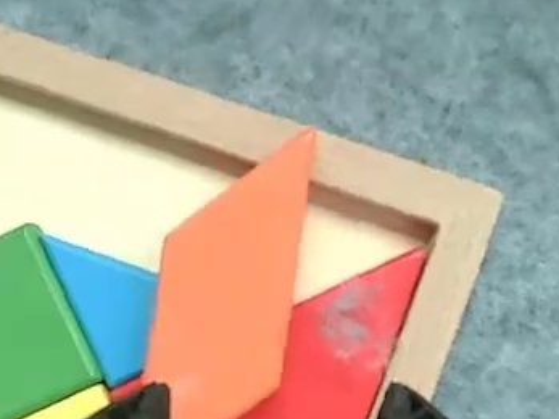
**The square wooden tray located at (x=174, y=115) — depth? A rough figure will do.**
15 centimetres.

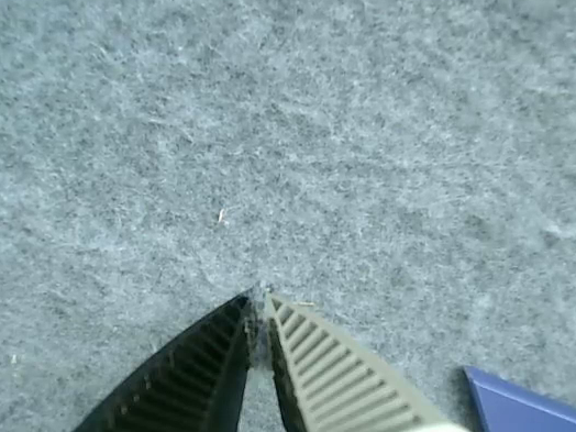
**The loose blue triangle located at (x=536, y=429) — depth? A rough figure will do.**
15 centimetres.

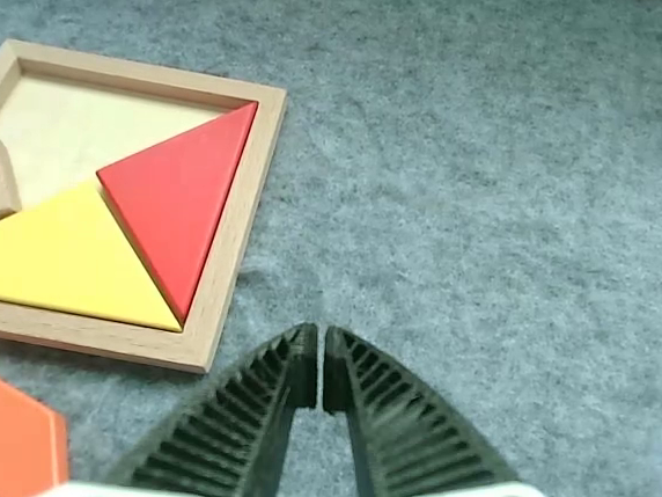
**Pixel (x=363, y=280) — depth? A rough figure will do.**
19 centimetres.

